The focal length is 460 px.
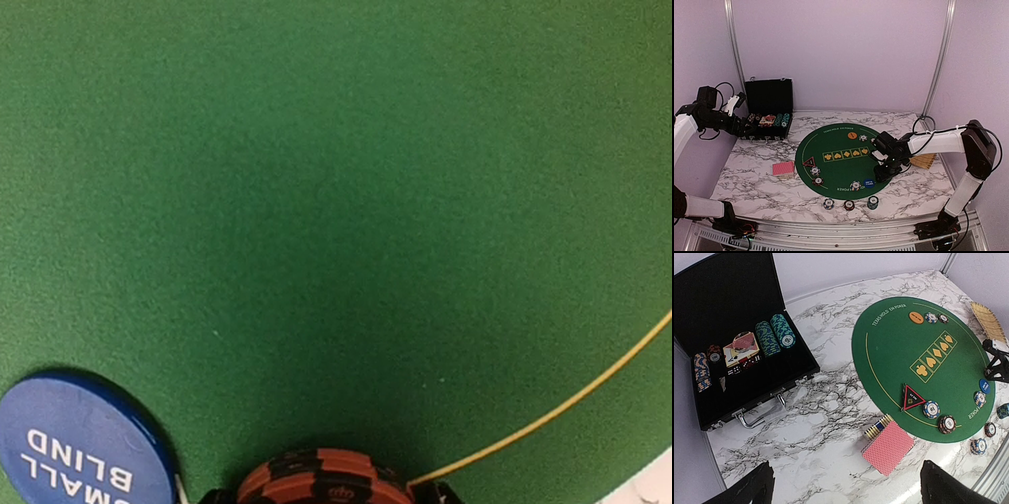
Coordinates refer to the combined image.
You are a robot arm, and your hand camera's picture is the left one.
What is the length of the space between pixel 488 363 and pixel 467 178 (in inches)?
1.43

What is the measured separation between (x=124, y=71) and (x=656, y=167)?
0.351 ft

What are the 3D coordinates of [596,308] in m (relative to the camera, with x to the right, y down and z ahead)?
(0.054, 0.011, 0.085)

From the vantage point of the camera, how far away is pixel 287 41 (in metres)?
0.075

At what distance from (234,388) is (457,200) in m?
0.055

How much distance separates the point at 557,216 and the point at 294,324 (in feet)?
0.176

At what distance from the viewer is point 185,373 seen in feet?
0.281

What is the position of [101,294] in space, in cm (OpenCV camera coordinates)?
(-4.6, 0.8, 8.3)

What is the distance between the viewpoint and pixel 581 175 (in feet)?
0.264

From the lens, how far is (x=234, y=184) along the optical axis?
0.261 feet

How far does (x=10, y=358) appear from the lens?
0.085 meters

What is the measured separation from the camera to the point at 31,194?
7.9 centimetres

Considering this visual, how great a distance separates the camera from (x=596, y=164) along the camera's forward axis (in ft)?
0.262

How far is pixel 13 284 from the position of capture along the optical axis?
82 millimetres
